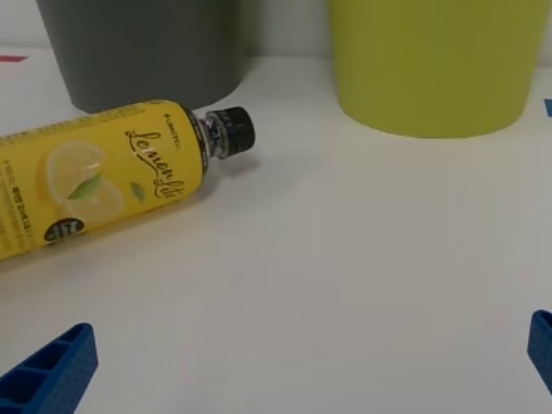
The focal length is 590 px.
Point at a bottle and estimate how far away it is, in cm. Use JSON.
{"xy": [24, 191], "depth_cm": 29.6}
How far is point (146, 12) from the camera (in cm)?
44.5
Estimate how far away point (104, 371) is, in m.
0.252
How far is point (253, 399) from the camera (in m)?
0.238
